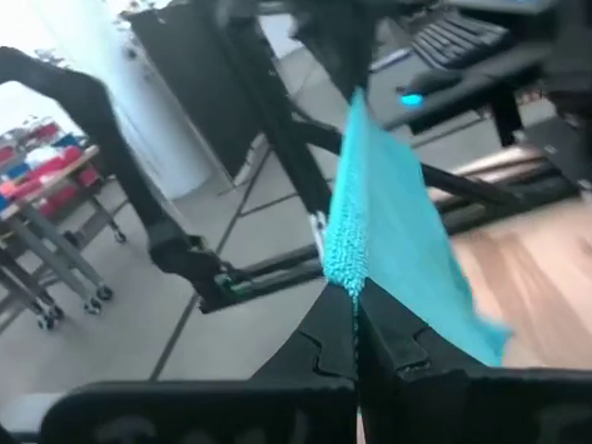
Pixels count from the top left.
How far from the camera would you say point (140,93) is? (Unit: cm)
The depth is 373.2 cm.

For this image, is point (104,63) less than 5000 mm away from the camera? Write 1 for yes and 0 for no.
1

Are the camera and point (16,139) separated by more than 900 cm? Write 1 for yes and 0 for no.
0

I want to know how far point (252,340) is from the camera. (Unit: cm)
Depth: 193.7 cm.

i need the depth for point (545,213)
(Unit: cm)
51.4 cm.

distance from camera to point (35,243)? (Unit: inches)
About 113.1 in from the camera.

